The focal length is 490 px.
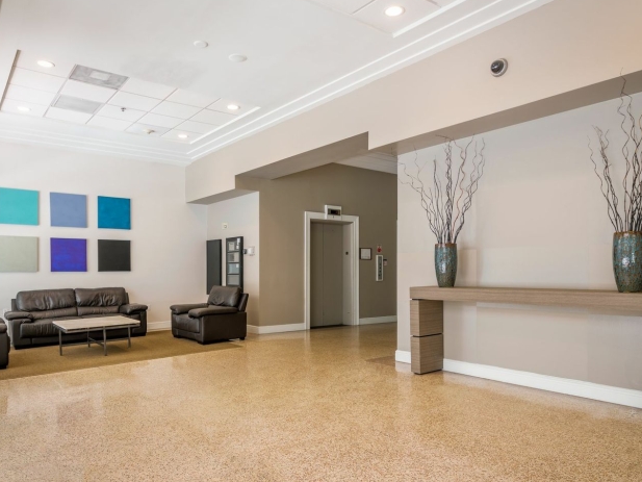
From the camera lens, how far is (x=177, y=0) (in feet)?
14.2

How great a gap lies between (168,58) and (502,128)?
149 inches

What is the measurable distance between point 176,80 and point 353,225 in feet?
16.8

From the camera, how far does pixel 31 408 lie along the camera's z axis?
14.2 feet

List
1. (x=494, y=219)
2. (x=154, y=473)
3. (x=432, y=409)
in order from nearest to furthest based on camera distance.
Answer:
(x=154, y=473), (x=432, y=409), (x=494, y=219)

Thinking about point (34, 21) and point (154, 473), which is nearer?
point (154, 473)

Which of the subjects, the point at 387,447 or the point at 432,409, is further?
the point at 432,409

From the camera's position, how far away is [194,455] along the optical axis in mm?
3256

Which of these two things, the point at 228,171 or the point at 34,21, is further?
the point at 228,171

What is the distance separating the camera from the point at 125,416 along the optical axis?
13.4 feet

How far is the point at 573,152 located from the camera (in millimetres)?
4826

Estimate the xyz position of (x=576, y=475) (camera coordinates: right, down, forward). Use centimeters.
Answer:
(153, 140, 297)

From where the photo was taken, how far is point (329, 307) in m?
10.0

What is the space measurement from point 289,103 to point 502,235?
3.48 m

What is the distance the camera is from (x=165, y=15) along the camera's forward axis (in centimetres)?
458

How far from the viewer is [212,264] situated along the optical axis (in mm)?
10196

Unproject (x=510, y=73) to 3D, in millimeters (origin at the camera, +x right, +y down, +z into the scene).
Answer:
(1749, -1549, 4612)

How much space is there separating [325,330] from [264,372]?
3701 millimetres

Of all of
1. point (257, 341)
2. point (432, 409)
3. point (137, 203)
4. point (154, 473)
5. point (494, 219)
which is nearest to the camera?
point (154, 473)

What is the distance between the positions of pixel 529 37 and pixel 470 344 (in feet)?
10.6

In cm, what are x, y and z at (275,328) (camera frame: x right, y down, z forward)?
(-85, 162, 909)

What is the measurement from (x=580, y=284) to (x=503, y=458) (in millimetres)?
2216

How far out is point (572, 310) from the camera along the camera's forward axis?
4.80 meters
